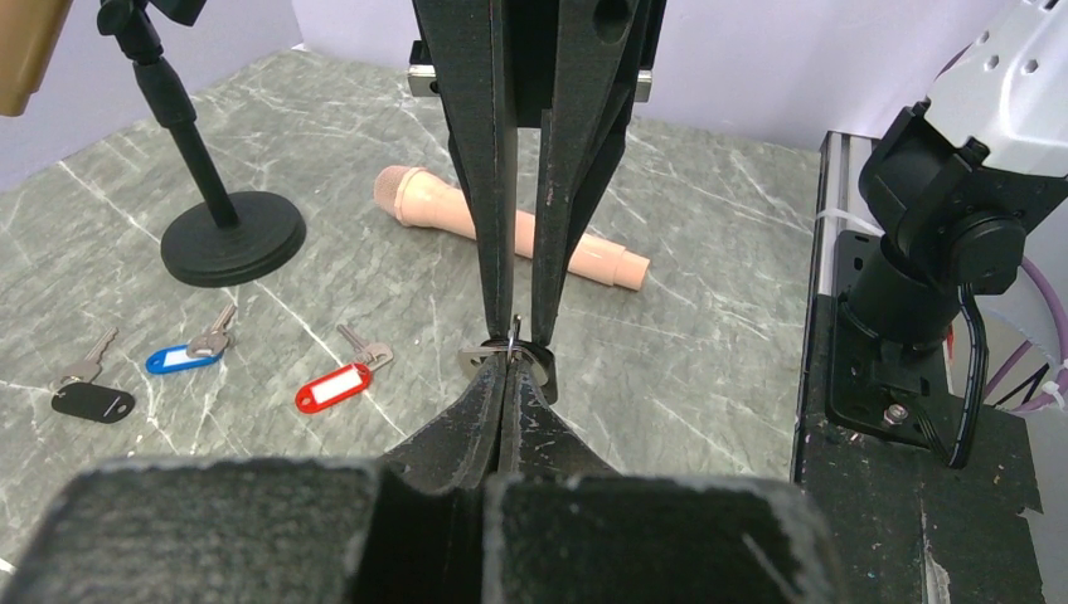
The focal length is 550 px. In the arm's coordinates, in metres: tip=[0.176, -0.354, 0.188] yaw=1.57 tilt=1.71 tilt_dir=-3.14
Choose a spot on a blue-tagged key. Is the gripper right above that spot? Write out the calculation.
Blue-tagged key: at (183, 361)
Spot straight below the gripper: (519, 596)
Error right in the picture ≈ -0.229 m
Error up in the picture ≈ 0.140 m
Picture right, in the arm's axes = (cos(yaw), sin(yaw)) = (cos(1.57), sin(1.57)) = (0.001, 1.000)
Picture up, in the arm's axes = (-sin(yaw), cos(yaw)) = (-1.000, 0.001)
Move = error right × picture right + error up × picture up = -0.229 × (0.001, 1.000) + 0.140 × (-1.000, 0.001) = (-0.140, -0.229) m
Target = tip + move = (0.176, -0.354) + (-0.140, -0.229) = (0.036, -0.583) m
Length of the move = √((-0.140)² + (-0.229)²) = 0.268 m
Lined up (within 0.02 m)? 0.268 ≥ 0.02, so no
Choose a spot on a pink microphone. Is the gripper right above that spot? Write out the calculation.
Pink microphone: at (422, 199)
Spot straight below the gripper: (519, 596)
Error right in the picture ≈ -0.085 m
Error up in the picture ≈ 0.284 m
Picture right, in the arm's axes = (cos(yaw), sin(yaw)) = (cos(1.57), sin(1.57)) = (0.001, 1.000)
Picture up, in the arm's axes = (-sin(yaw), cos(yaw)) = (-1.000, 0.001)
Move = error right × picture right + error up × picture up = -0.085 × (0.001, 1.000) + 0.284 × (-1.000, 0.001) = (-0.284, -0.085) m
Target = tip + move = (0.176, -0.354) + (-0.284, -0.085) = (-0.108, -0.439) m
Length of the move = √((-0.284)² + (-0.085)²) = 0.296 m
Lined up (within 0.02 m)? 0.296 ≥ 0.02, so no
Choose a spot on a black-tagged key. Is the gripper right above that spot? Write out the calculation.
Black-tagged key: at (92, 403)
Spot straight below the gripper: (519, 596)
Error right in the picture ≈ -0.270 m
Error up in the picture ≈ 0.105 m
Picture right, in the arm's axes = (cos(yaw), sin(yaw)) = (cos(1.57), sin(1.57)) = (0.001, 1.000)
Picture up, in the arm's axes = (-sin(yaw), cos(yaw)) = (-1.000, 0.001)
Move = error right × picture right + error up × picture up = -0.270 × (0.001, 1.000) + 0.105 × (-1.000, 0.001) = (-0.105, -0.270) m
Target = tip + move = (0.176, -0.354) + (-0.105, -0.270) = (0.071, -0.624) m
Length of the move = √((-0.105)² + (-0.270)²) = 0.290 m
Lined up (within 0.02 m)? 0.290 ≥ 0.02, so no
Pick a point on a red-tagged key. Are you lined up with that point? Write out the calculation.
Red-tagged key: at (334, 388)
Spot straight below the gripper: (519, 596)
Error right in the picture ≈ -0.121 m
Error up in the picture ≈ 0.121 m
Picture right, in the arm's axes = (cos(yaw), sin(yaw)) = (cos(1.57), sin(1.57)) = (0.001, 1.000)
Picture up, in the arm's axes = (-sin(yaw), cos(yaw)) = (-1.000, 0.001)
Move = error right × picture right + error up × picture up = -0.121 × (0.001, 1.000) + 0.121 × (-1.000, 0.001) = (-0.121, -0.121) m
Target = tip + move = (0.176, -0.354) + (-0.121, -0.121) = (0.055, -0.475) m
Length of the move = √((-0.121)² + (-0.121)²) = 0.171 m
Lined up (within 0.02 m)? 0.171 ≥ 0.02, so no
